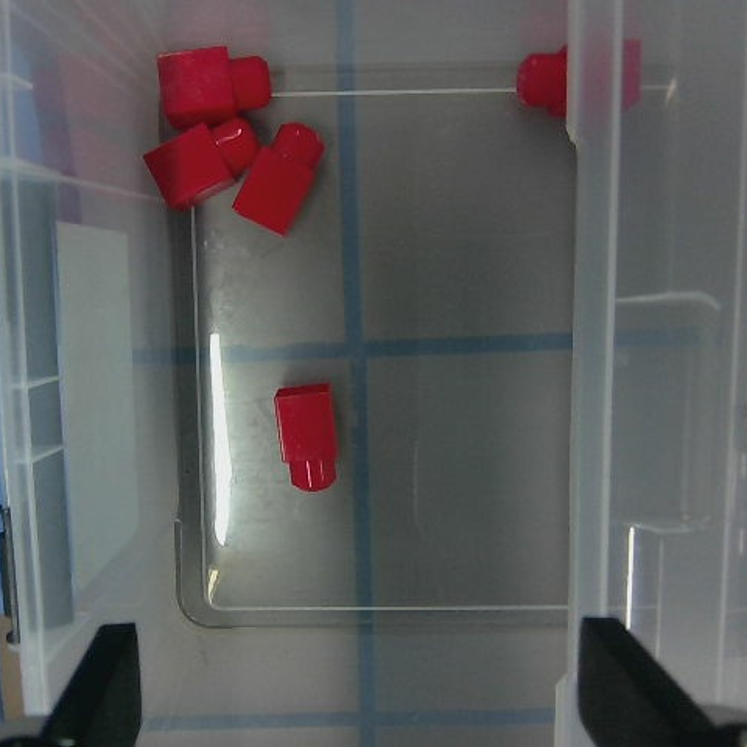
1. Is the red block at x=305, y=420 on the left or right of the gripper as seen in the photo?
left
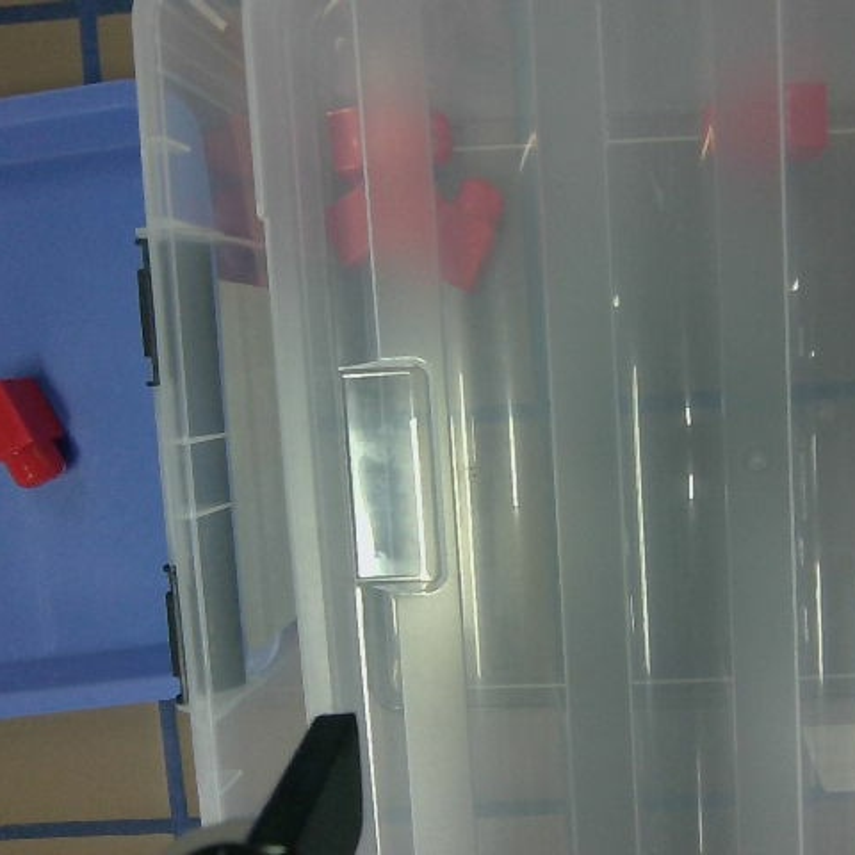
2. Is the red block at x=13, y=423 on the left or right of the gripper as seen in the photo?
left
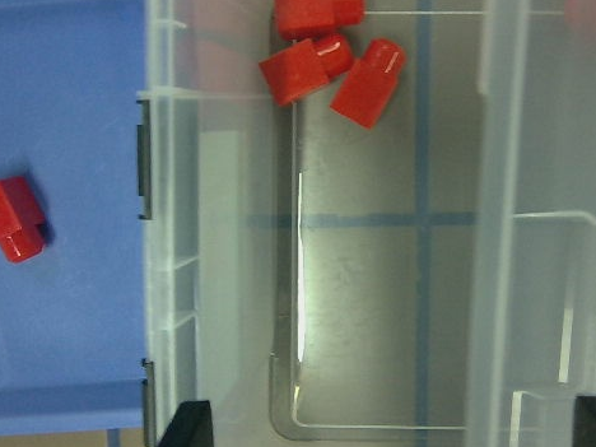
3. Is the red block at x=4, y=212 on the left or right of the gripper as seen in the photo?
left
